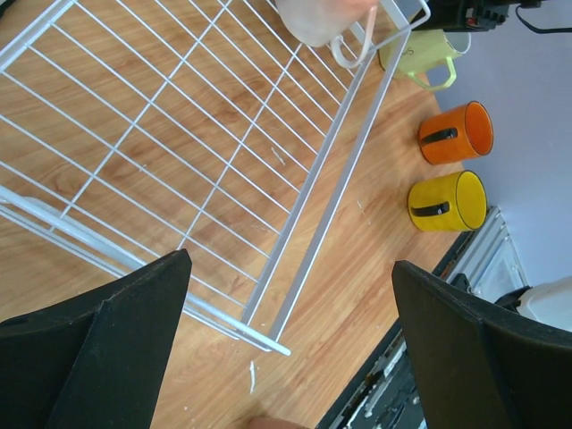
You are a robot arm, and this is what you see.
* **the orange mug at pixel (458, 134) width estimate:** 0.079 metres
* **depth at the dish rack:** 0.177 metres
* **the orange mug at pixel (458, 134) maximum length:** 0.116 metres
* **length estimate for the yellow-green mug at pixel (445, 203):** 0.117 metres
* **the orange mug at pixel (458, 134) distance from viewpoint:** 0.523 metres
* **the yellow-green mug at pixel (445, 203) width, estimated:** 0.080 metres
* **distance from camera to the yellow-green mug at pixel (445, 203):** 0.484 metres
